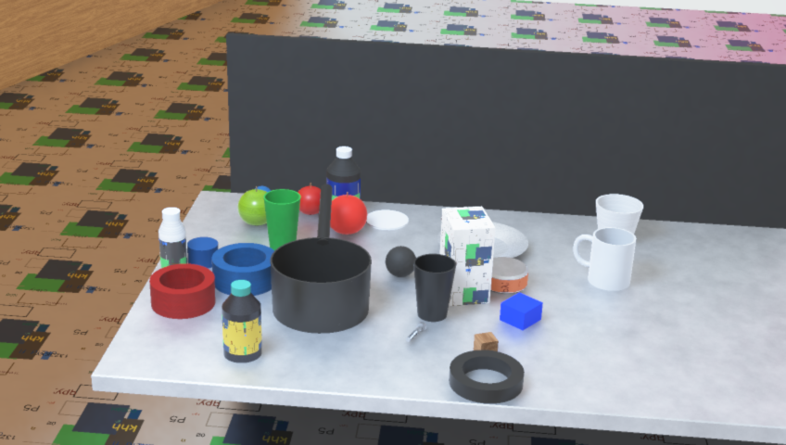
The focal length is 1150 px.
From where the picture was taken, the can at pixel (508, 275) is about 2.03 metres away.
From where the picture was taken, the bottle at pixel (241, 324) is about 1.78 metres away.
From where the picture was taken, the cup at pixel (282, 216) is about 2.12 metres away.
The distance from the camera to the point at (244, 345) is 1.80 metres.
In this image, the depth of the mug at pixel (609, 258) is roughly 2.04 metres.
